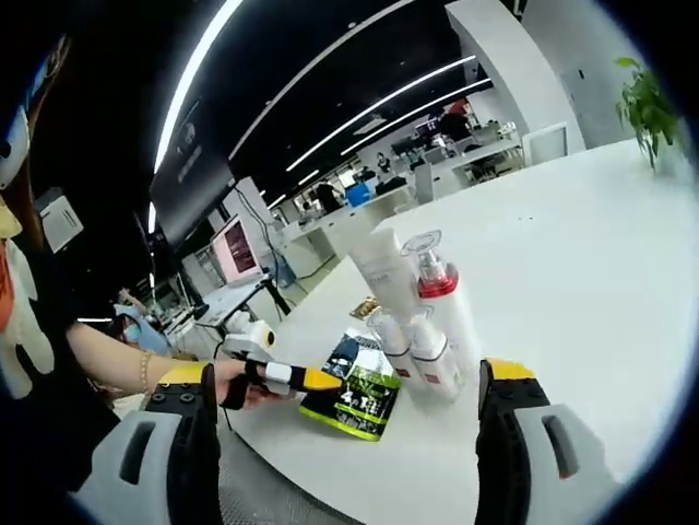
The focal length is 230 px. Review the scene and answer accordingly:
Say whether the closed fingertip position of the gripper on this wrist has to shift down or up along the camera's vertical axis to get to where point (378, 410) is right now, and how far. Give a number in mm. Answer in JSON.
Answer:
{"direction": "down", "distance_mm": 121}

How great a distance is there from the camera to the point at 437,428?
178 millimetres

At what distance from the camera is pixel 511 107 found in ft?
11.844

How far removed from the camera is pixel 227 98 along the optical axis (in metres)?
2.033

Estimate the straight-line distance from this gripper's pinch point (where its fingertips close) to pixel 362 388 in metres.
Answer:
0.172

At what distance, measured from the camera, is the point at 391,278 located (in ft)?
0.742

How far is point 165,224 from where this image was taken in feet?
2.666

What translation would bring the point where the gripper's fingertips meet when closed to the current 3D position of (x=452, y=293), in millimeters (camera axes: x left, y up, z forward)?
(-82, 29, 59)

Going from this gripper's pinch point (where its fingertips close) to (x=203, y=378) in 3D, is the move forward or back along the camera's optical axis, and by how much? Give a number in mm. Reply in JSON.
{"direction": "back", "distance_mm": 46}

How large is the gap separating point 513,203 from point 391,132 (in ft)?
18.092

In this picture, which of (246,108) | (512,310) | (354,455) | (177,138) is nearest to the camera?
(354,455)

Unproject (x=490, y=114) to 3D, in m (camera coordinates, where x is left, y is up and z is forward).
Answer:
(-3.687, 3.799, 4.107)

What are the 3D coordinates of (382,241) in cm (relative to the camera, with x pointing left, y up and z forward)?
(-3.4, 2.1, 21.6)

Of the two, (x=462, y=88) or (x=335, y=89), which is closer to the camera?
(x=335, y=89)

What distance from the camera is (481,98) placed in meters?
4.027

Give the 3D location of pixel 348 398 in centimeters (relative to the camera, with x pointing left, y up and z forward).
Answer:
(-0.3, -17.1, 25.7)

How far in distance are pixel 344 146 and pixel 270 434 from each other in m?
5.836

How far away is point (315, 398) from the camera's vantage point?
0.266m

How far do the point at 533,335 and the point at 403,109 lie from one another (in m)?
6.157

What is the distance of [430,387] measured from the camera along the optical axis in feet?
0.655

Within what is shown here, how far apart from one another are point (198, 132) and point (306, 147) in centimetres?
483.9

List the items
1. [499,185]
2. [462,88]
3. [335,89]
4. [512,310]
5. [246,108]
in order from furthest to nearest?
[462,88]
[335,89]
[246,108]
[499,185]
[512,310]

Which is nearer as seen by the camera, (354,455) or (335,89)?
(354,455)

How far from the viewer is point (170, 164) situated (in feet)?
2.130

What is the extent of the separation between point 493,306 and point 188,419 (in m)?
0.357

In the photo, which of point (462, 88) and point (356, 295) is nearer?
point (356, 295)

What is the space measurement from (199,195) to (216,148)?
7.46 inches
